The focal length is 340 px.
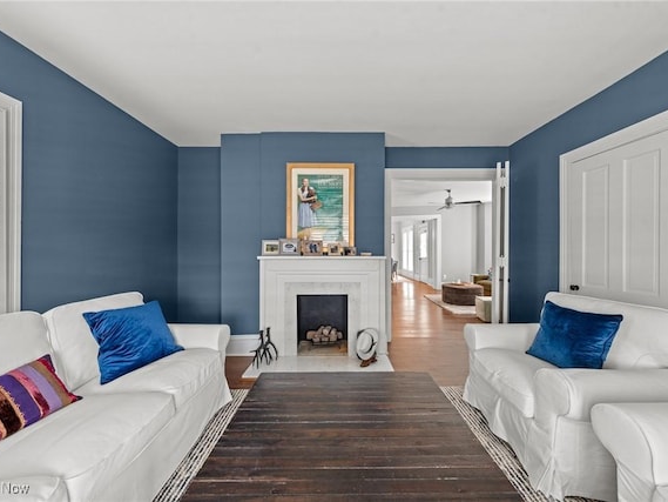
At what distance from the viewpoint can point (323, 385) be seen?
9.20 ft

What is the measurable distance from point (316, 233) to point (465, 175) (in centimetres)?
215

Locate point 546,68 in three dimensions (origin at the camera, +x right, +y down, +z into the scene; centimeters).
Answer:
(158, -135, 250)

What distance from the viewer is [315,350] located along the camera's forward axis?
3926 mm

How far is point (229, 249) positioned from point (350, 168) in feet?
5.75

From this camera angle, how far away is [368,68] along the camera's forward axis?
98.7 inches

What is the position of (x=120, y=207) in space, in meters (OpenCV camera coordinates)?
(-2.04, -0.42, 3.29)

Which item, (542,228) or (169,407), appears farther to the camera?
(542,228)

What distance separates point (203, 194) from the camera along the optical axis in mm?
4618

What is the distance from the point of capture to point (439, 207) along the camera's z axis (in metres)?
9.40

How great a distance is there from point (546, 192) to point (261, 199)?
3176 millimetres

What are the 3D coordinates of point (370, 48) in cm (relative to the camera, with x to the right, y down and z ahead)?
(24, -134, 225)

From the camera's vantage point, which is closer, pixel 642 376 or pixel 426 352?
pixel 642 376

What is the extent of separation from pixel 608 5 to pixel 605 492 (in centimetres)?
255

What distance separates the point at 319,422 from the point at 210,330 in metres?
1.12

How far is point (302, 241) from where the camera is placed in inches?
153

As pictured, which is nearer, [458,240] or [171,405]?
[171,405]

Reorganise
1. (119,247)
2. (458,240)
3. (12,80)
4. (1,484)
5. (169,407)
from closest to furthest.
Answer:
(1,484)
(169,407)
(12,80)
(119,247)
(458,240)

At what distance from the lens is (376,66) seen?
247 centimetres

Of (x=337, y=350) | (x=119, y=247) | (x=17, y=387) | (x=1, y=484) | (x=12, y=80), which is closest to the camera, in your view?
(x=1, y=484)

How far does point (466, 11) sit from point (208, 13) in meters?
1.44

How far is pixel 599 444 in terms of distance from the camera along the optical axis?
1.65 m

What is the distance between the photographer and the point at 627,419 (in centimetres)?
129
